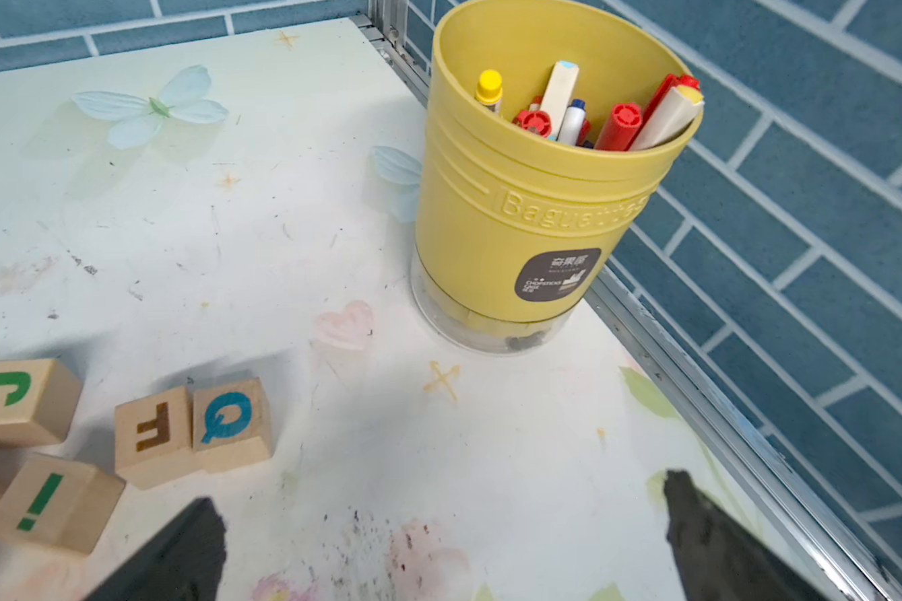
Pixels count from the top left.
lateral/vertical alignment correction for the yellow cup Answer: right 1.4 inches and up 0.7 inches
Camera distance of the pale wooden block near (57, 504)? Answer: 7.2 inches
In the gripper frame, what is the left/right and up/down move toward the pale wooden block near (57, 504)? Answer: left 6.2 inches and down 3.2 inches
